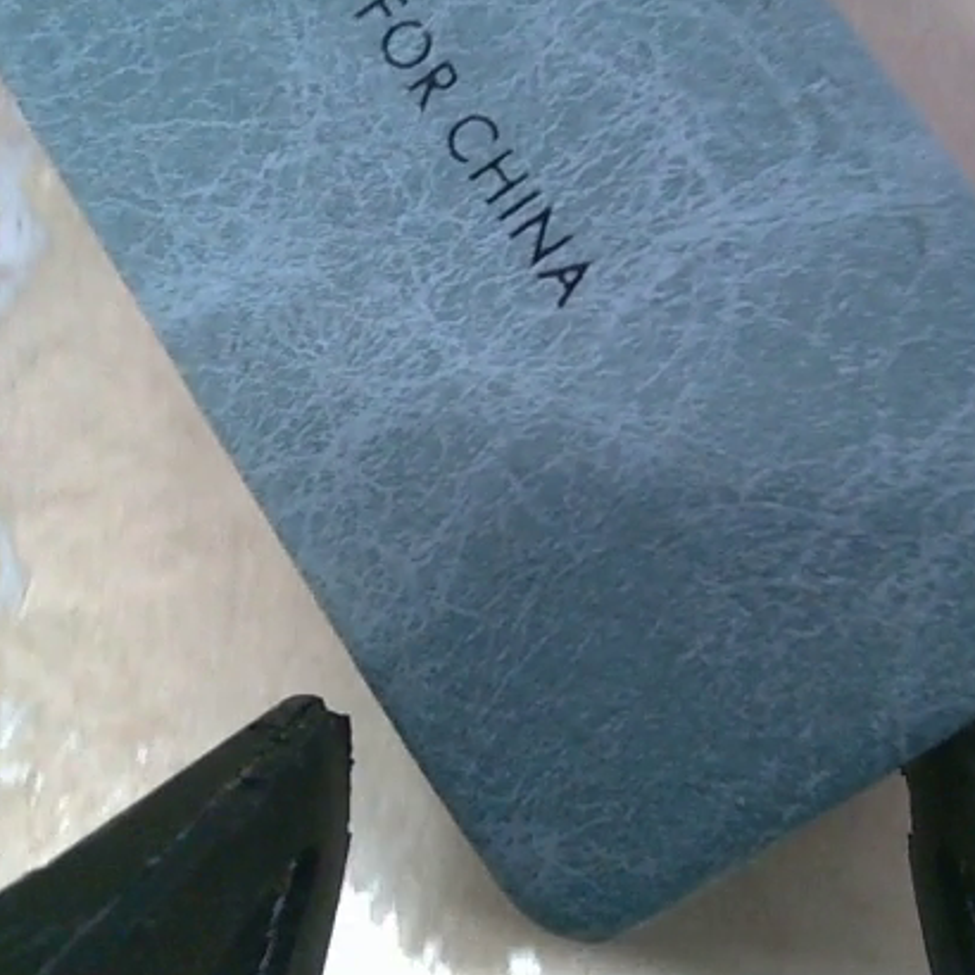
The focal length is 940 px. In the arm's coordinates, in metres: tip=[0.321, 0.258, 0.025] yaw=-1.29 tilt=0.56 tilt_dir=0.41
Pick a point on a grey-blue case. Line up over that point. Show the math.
Grey-blue case: at (681, 453)
Spot straight below the gripper: (627, 754)
Error right in the picture ~ 0.006 m
Error up in the picture ~ 0.029 m
Picture right, in the arm's axes = (cos(yaw), sin(yaw)) = (cos(-1.29), sin(-1.29)) = (0.277, -0.961)
Picture up, in the arm's axes = (-sin(yaw), cos(yaw)) = (0.961, 0.277)
Move = error right * picture right + error up * picture up = 0.006 * (0.277, -0.961) + 0.029 * (0.961, 0.277) = (0.030, 0.002) m
Target = tip + move = (0.321, 0.258) + (0.030, 0.002) = (0.351, 0.260) m
Distance to move = sqrt(0.030**2 + 0.002**2) = 0.030 m
Lined up already (within 0.02 m)? 0.030 >= 0.02, so no
